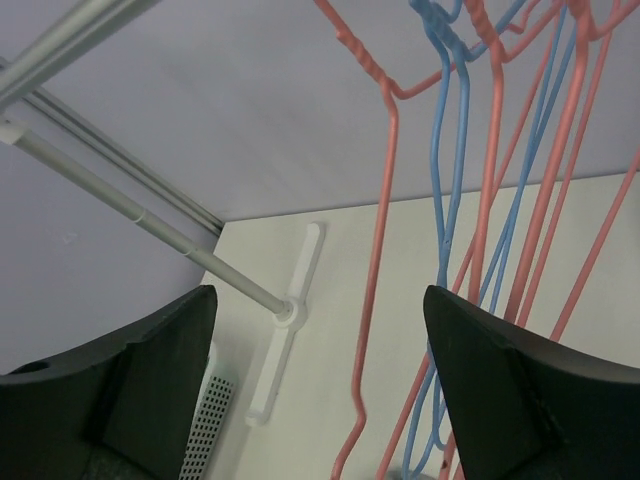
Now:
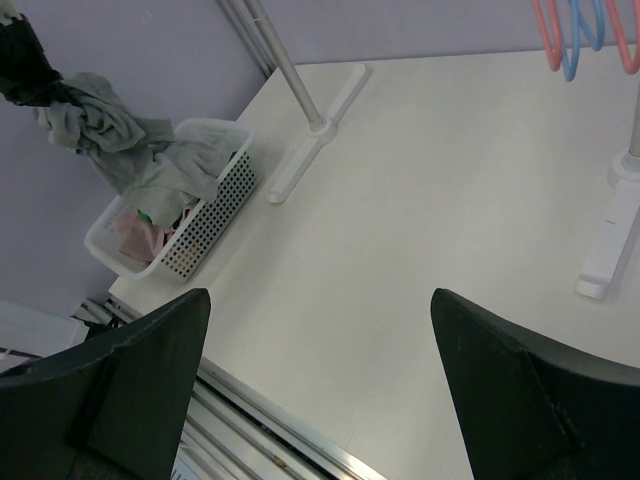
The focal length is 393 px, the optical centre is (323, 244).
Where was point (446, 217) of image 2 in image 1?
hidden
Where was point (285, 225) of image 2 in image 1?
[276, 454]
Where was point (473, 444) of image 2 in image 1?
on the gripper
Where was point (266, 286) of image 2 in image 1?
out of view
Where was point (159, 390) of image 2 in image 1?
on the gripper
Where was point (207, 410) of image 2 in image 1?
out of view
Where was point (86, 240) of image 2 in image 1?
out of view
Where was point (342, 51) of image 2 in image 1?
[290, 206]
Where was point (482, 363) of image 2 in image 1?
on the gripper
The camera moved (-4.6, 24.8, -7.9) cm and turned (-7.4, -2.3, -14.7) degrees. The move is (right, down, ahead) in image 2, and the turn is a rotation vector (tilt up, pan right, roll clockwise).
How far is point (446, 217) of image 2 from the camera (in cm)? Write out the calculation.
In image 1: hidden, so can't triangulate
Depth ≈ 56.6 cm
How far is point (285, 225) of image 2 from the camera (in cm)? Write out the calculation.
In image 1: (276, 454)
Lens distortion: small
With the camera's turn undone = (276, 454) rotated by (7.4, 2.3, 14.7) degrees = (252, 377)
Disparity in y = 377 - 225 = 152 px
Pixels from centre = 377 - 244 = 133 px
Depth = (focal length * move down - pixels from centre * move ahead) / disparity = (393 * 24.8 - 133 * (-7.9)) / 152 = (9746.4 - (-1050.7)) / 152 = 10797.1 / 152 = 71.0 cm
